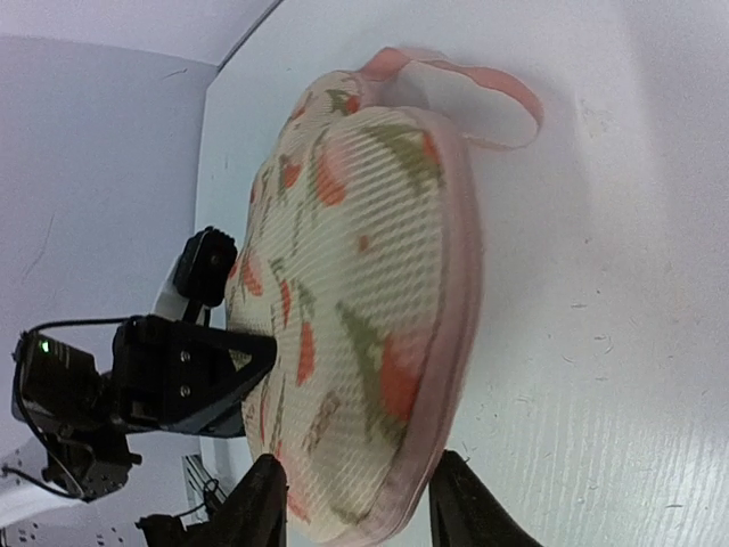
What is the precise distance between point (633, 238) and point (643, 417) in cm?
7.7

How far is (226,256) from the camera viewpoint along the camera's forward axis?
0.273m

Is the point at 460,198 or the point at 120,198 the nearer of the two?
the point at 460,198

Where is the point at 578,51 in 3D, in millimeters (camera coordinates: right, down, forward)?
(109, -109, 150)

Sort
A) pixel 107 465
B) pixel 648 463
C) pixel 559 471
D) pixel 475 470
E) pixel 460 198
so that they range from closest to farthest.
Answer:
pixel 460 198, pixel 648 463, pixel 559 471, pixel 475 470, pixel 107 465

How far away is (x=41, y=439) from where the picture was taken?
221 mm

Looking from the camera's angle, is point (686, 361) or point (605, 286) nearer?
point (686, 361)

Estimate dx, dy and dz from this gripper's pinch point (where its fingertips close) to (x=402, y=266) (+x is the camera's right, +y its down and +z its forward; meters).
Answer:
(0.012, -0.054, 0.015)

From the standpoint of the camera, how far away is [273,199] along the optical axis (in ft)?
0.634

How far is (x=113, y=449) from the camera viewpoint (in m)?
0.257

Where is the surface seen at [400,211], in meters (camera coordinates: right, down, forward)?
(0.013, -0.018, 0.113)

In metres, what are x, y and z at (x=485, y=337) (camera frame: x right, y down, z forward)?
(0.068, 0.033, 0.197)

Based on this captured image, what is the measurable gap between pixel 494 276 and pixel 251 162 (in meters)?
0.349

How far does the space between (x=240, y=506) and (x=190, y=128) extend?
2.346 ft

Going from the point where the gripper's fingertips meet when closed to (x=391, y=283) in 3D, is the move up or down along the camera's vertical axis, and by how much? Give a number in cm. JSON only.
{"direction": "up", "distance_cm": 4.9}

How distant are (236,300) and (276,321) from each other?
0.153 ft

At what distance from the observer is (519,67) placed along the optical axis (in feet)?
0.580

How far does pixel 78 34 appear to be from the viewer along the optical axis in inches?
18.61

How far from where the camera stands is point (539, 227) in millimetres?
174

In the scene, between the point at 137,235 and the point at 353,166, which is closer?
the point at 353,166

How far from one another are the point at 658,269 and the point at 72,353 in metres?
0.357

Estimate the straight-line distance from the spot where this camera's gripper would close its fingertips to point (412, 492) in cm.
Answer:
1.7

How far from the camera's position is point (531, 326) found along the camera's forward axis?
0.177 meters

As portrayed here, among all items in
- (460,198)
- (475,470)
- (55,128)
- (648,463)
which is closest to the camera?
(460,198)

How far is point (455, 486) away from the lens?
0.075m

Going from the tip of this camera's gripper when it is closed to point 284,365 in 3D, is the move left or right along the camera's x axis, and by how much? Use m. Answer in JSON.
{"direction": "left", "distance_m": 0.034}

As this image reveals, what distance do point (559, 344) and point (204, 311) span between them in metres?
0.229
